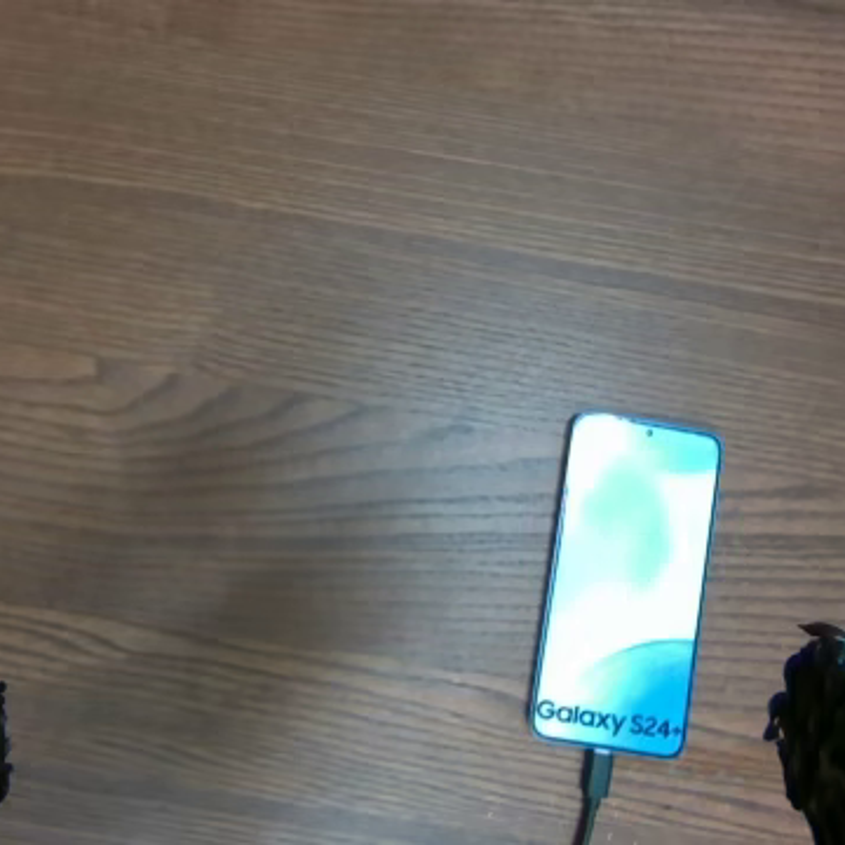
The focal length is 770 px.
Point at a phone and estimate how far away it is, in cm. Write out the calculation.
Position in the image: (616, 658)
Edge pixels: (604, 747), (647, 421)
Apparent size = sqrt((647 - 604)^2 + (747 - 421)^2) = 329 px
Physical size: about 15.7 cm
Depth = focal length * physical size / apparent size = 770 * 15.7 / 329 = 36.7 cm
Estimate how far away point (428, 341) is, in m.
0.382
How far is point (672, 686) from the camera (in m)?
0.363
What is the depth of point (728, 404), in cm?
38.5
